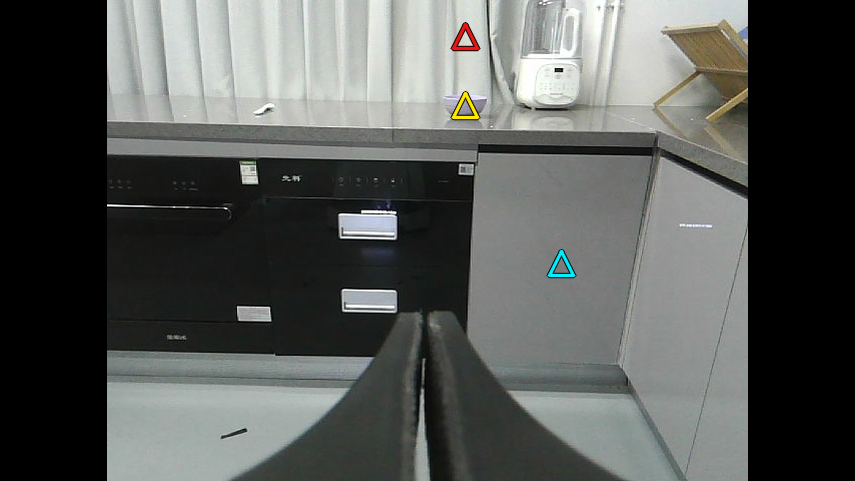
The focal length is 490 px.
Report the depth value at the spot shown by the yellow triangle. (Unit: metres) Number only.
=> 1.4
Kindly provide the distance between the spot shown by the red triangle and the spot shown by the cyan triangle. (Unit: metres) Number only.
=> 0.9
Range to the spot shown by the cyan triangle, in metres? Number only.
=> 1.4
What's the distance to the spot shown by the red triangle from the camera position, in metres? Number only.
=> 1.8
